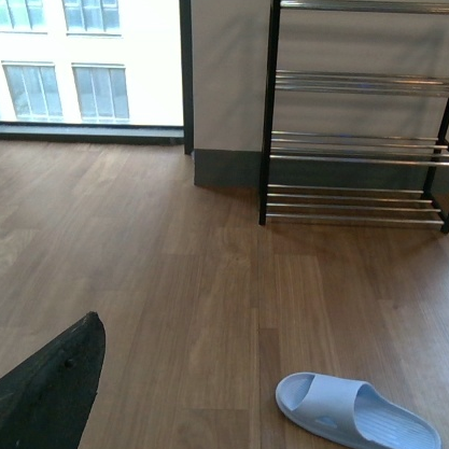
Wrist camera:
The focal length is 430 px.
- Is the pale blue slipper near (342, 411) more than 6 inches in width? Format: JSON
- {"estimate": false}
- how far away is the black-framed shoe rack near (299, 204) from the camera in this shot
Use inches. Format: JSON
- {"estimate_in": 49}
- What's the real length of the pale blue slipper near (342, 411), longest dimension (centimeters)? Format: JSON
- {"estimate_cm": 24}
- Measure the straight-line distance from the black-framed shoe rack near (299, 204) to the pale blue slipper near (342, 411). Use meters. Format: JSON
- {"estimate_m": 0.73}
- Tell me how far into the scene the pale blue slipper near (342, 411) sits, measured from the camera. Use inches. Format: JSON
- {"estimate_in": 24}
